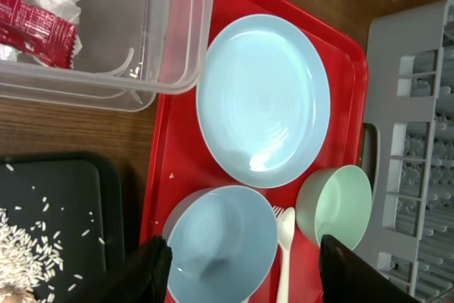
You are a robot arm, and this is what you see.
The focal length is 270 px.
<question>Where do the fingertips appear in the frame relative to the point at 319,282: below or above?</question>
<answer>above</answer>
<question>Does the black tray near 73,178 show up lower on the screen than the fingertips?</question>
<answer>no</answer>
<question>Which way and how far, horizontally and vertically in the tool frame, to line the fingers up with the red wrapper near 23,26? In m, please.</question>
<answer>left by 0.119, up by 0.069</answer>
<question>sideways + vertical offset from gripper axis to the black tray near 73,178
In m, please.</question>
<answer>left by 0.136, down by 0.041</answer>
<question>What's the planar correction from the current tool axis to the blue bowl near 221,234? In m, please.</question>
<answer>left by 0.025, down by 0.136</answer>
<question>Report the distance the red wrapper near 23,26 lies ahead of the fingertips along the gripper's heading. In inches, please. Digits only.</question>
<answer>3.5</answer>
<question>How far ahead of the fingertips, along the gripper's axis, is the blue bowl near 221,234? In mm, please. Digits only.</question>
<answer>153</answer>
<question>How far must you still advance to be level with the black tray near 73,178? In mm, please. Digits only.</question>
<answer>114</answer>
